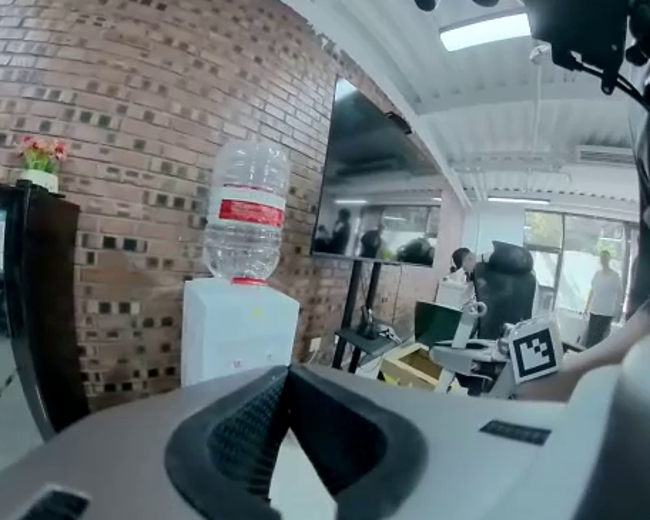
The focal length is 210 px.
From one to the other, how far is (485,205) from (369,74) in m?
4.939

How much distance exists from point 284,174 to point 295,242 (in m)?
0.570

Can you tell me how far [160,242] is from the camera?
2.236 feet

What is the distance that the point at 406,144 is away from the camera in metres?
1.139

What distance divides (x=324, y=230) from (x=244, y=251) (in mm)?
305

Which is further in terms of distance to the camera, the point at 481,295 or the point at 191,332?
the point at 481,295

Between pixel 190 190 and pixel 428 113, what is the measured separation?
2854 mm

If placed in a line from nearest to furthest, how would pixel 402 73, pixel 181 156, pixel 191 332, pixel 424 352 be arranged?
pixel 191 332 < pixel 181 156 < pixel 424 352 < pixel 402 73

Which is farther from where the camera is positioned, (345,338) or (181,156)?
(345,338)

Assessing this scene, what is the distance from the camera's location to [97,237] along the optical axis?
50.5 centimetres

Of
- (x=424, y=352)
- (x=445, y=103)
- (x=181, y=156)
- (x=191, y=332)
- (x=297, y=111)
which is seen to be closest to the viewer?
(x=191, y=332)

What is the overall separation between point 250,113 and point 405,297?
249.3 cm

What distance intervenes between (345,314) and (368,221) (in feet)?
1.821

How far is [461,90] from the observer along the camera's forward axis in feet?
6.331

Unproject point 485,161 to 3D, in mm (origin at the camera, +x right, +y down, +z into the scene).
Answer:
(2972, -1740, 3340)

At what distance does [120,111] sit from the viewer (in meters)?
0.469

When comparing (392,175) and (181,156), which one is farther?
(392,175)

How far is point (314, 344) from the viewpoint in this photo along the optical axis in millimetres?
1460

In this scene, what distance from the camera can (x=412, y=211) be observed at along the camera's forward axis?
4.220 ft

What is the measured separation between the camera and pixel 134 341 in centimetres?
64.0

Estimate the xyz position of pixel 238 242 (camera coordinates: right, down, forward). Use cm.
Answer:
(-24.5, -4.9, 57.8)

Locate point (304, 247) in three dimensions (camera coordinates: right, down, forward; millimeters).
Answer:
(-119, -75, 1242)

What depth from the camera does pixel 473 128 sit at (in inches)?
102.13
